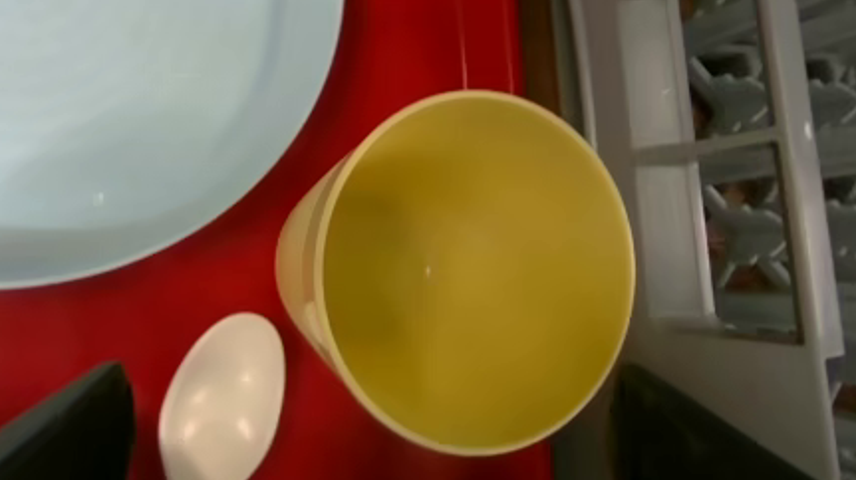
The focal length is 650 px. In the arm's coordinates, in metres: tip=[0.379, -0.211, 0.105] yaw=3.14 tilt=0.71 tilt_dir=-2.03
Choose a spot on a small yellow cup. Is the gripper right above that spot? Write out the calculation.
Small yellow cup: at (457, 262)
Going straight down, the gripper lands at: (320, 371)
Gap right in the picture ~ 0.058 m
Gap up in the picture ~ 0.022 m
Picture right, in the arm's axes = (cos(yaw), sin(yaw)) = (cos(3.14), sin(3.14)) = (-1.000, 0.002)
Picture up, in the arm's axes = (-sin(yaw), cos(yaw)) = (-0.002, -1.000)
Move = gap right * picture right + gap up * picture up = 0.058 * (-1.000, 0.002) + 0.022 * (-0.002, -1.000) = (-0.058, -0.022) m
Goal = tip + move = (0.379, -0.211) + (-0.058, -0.022) = (0.321, -0.233) m
Length of the move = sqrt((-0.058)**2 + (-0.022)**2) = 0.062 m
Lined up (within 0.02 m)? 0.062 >= 0.02, so no
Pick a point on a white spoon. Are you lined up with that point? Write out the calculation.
White spoon: at (223, 401)
Going straight down, the gripper lands at: (320, 371)
Gap right in the picture ~ -0.008 m
Gap up in the picture ~ -0.018 m
Picture right, in the arm's axes = (cos(yaw), sin(yaw)) = (cos(3.14), sin(3.14)) = (-1.000, 0.002)
Picture up, in the arm's axes = (-sin(yaw), cos(yaw)) = (-0.002, -1.000)
Move = gap right * picture right + gap up * picture up = -0.008 * (-1.000, 0.002) + (-0.018) * (-0.002, -1.000) = (0.008, 0.018) m
Goal = tip + move = (0.379, -0.211) + (0.008, 0.018) = (0.387, -0.193) m
Length of the move = sqrt(0.008**2 + 0.018**2) = 0.01970 m
Lined up (within 0.02 m)? 0.01970 < 0.02, so yes
